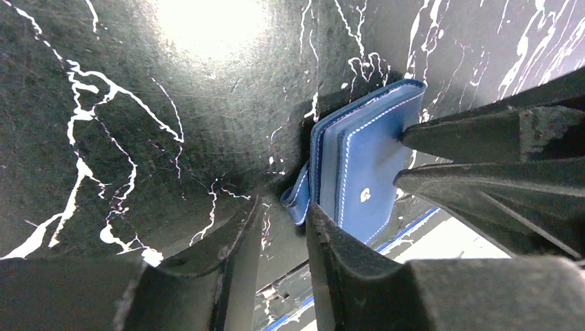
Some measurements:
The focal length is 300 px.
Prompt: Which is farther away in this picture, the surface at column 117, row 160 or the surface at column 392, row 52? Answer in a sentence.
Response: Of the surface at column 117, row 160 and the surface at column 392, row 52, the more distant from the viewpoint is the surface at column 392, row 52.

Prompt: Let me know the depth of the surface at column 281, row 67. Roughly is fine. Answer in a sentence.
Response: The surface at column 281, row 67 sits 12 cm from the camera.

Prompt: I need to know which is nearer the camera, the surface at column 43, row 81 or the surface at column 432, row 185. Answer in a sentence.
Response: In the comparison between the surface at column 43, row 81 and the surface at column 432, row 185, the closer to the camera is the surface at column 43, row 81.

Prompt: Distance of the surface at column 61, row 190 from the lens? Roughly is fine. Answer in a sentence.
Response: The estimated depth of the surface at column 61, row 190 from the camera is 10 cm.

